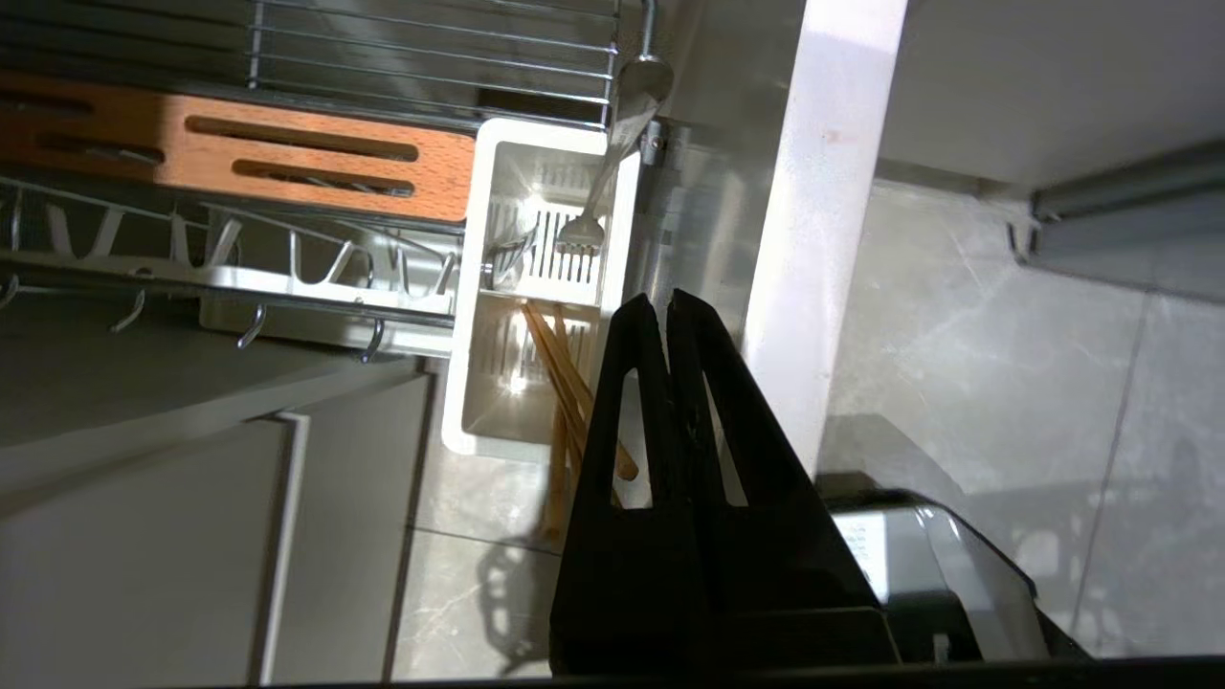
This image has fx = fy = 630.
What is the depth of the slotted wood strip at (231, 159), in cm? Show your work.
Real size ≈ 4.8 cm
Edge pixels: (227, 194), (238, 102)
Size in pixels = sqrt((238 - 227)^2 + (194 - 102)^2) = 93 px
Depth = focal length * real size / size in pixels = 630 * 4.8 / 93 = 32.5 cm
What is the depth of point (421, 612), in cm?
89.3
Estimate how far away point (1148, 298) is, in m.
0.88
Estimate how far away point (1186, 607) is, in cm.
90.9
